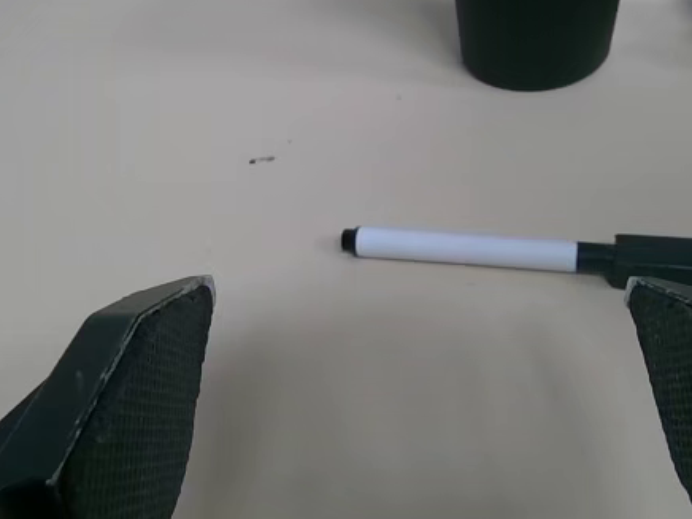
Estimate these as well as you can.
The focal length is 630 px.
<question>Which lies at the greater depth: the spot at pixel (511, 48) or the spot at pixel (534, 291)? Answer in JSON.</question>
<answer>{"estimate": "spot at pixel (511, 48)"}</answer>
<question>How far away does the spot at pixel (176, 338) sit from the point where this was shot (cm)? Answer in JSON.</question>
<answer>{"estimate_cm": 8.7}</answer>
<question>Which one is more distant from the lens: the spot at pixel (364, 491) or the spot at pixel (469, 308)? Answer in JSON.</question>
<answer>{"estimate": "spot at pixel (469, 308)"}</answer>
